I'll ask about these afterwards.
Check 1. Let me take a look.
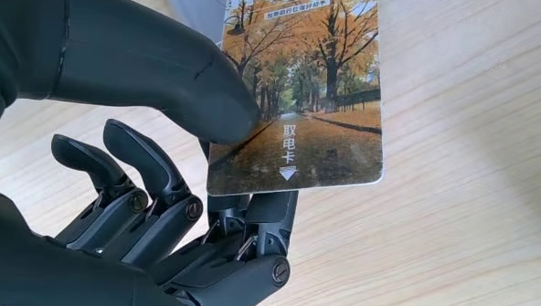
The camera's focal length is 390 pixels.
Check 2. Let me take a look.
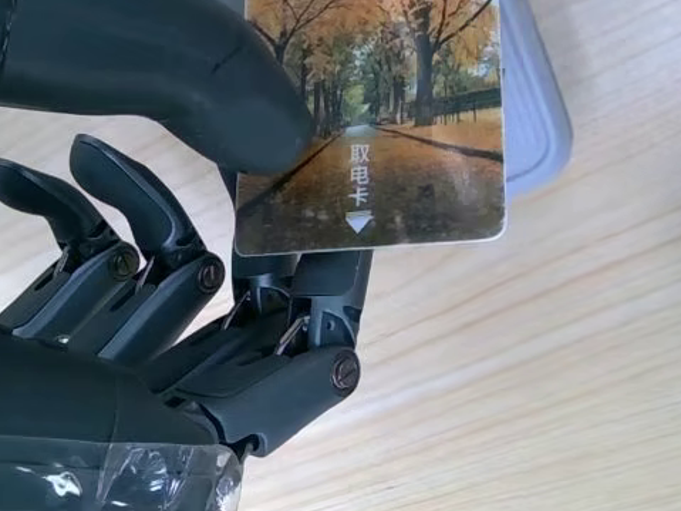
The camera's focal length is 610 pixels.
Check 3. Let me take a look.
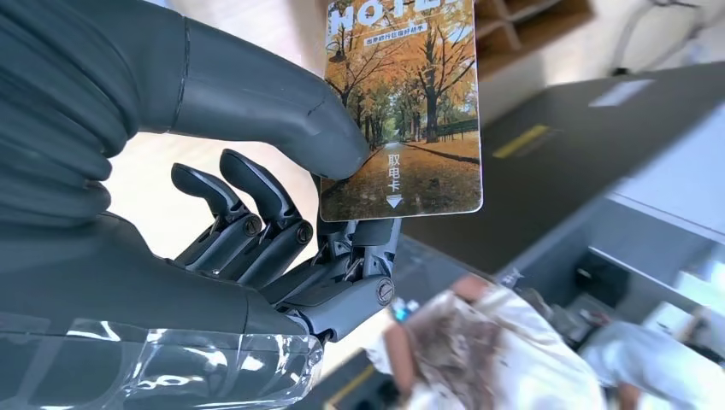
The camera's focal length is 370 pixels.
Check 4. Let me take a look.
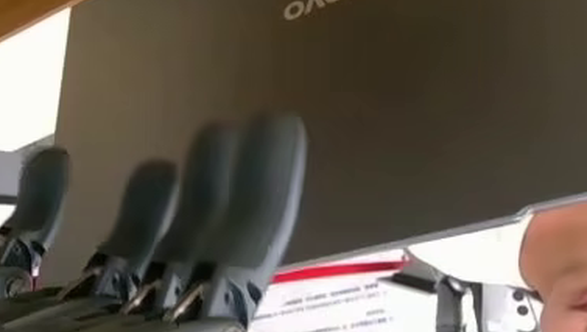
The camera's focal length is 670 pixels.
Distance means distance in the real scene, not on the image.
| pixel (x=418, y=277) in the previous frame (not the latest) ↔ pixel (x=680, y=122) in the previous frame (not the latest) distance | 35.0 centimeters |
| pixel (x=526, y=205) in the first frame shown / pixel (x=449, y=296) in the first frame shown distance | 7.8 centimeters |
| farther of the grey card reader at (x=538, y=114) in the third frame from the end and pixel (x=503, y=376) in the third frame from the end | Pixel (x=503, y=376) in the third frame from the end |
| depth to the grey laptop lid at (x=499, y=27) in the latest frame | 23.9 centimeters |
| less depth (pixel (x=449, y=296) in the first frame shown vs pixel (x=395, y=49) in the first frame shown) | Pixel (x=395, y=49) in the first frame shown |
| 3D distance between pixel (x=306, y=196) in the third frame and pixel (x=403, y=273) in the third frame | 20.1 centimeters |
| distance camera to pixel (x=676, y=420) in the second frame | 21.6 centimeters |
